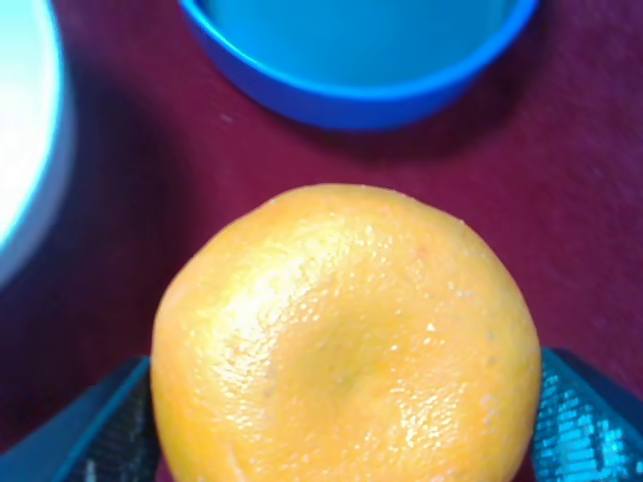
Q1. What's the distance to the surface at (388, 136) from the camera position? A rough figure will do.
A1. 24 centimeters

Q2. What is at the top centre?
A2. It is a blue, round, open container, like a bowl or cup, only partly in view.

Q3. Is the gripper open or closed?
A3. The gripper looks open, with its fingertips apart at the lower left and lower right.

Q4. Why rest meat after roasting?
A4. Resting lets the juices settle so that less is lost when the meat is cut.

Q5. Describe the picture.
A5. A shiny orange-yellow fruit, probably a mandarin, fills the lower middle between two gripper fingers, with a blue round container and a pale rounded object behind it on a dark maroon surface.

Q6. Depth to the surface at (285, 271), please. A rough figure will do.
A6. 9 centimeters

Q7. What's the distance to the mandarin @ (347, 332) from the camera position? A rough figure will do.
A7. 9 centimeters

Q8. i need the depth for the surface at (369, 27)
A rough figure will do.
A8. 25 centimeters

